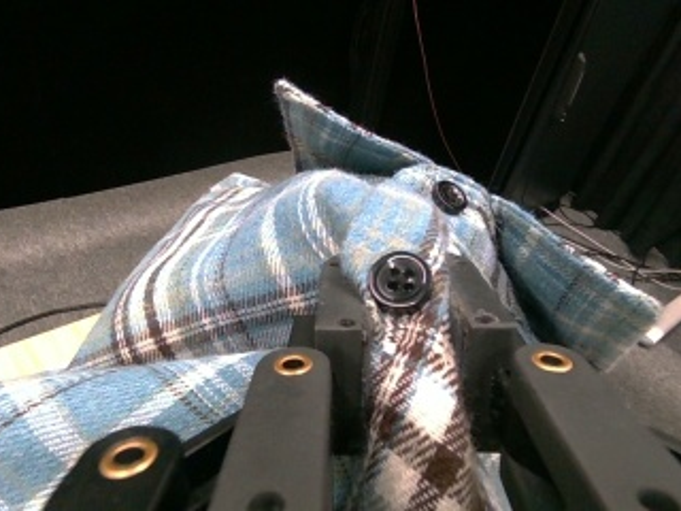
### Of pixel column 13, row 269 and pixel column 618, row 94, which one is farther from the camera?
pixel column 618, row 94

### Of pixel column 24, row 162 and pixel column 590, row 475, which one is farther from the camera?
pixel column 24, row 162

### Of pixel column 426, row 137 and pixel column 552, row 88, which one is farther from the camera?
pixel column 426, row 137

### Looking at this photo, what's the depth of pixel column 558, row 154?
1.63m

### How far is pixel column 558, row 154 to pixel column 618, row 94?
0.35m

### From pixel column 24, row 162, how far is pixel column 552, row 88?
1.47m

